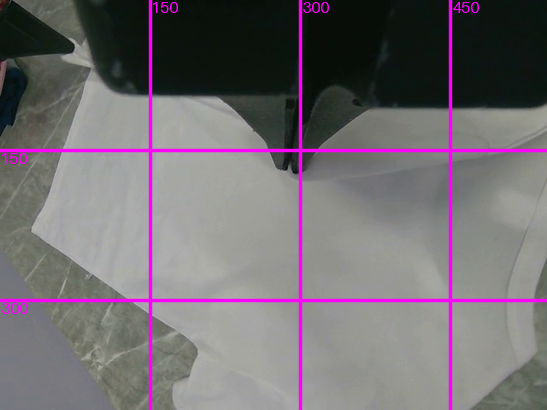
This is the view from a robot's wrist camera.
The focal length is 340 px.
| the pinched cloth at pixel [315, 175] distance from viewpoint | 303mm |
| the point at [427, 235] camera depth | 254mm |
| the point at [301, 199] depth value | 306mm |
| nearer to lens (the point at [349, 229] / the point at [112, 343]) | the point at [349, 229] |
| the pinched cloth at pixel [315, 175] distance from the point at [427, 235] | 105mm |
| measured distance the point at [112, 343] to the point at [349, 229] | 315mm |
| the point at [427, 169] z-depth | 260mm |
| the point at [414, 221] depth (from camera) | 259mm |
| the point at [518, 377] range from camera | 217mm |
